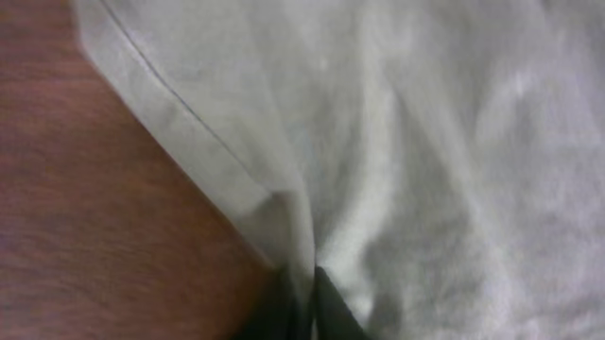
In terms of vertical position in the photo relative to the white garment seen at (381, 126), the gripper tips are further down.
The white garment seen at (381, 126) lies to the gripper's right.
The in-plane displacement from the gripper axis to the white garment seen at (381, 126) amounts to 33 millimetres right and 35 millimetres up.
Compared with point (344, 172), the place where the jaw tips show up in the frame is lower.
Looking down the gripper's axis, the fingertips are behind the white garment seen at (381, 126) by 48 millimetres.
